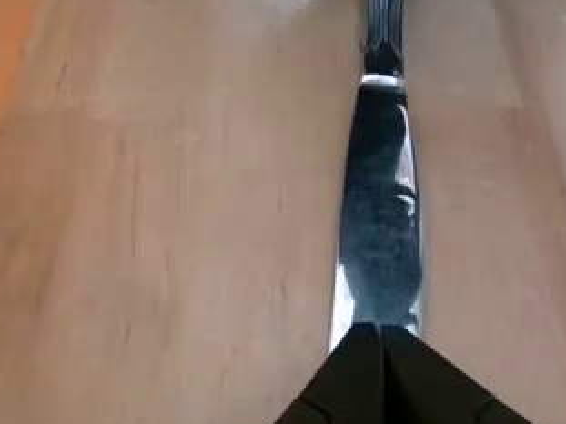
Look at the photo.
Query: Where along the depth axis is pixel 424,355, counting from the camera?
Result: 3.4 in
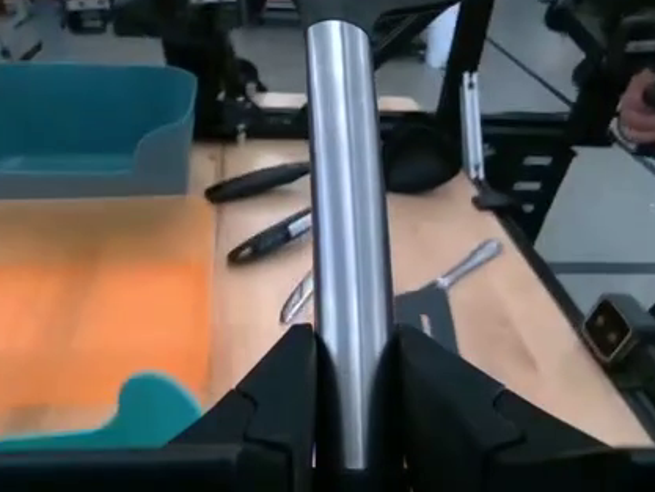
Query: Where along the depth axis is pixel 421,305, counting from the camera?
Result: 17.7 in
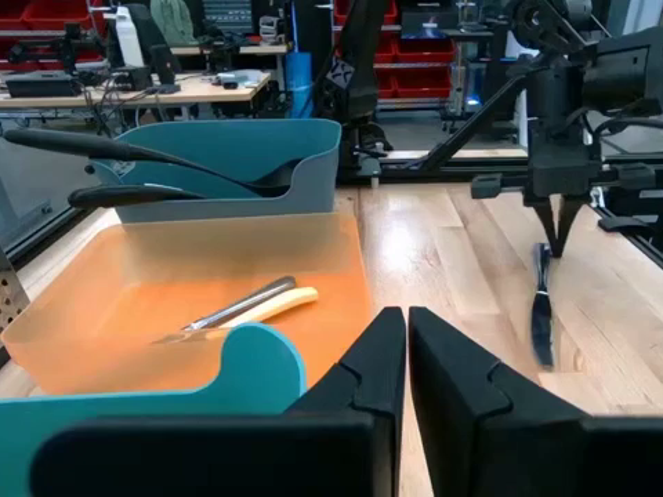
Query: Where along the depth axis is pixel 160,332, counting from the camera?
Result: 16.4 in
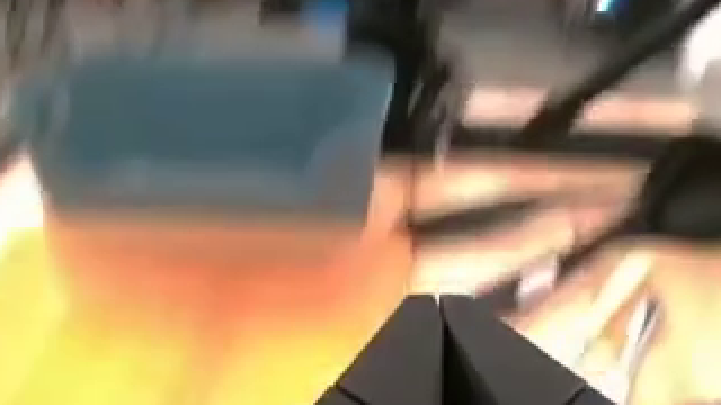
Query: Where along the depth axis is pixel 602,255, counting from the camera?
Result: 23.2 in
